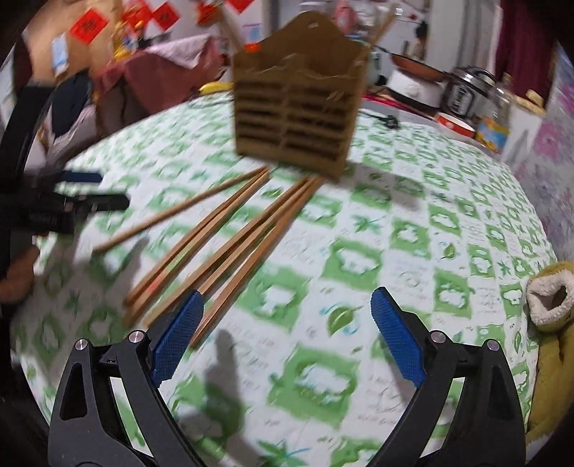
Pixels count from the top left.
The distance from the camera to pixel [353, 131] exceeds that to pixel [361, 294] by 0.064 m.
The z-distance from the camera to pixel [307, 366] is 0.110 m.
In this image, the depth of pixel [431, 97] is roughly 0.572 m.
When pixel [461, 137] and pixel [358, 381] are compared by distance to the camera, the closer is pixel [358, 381].
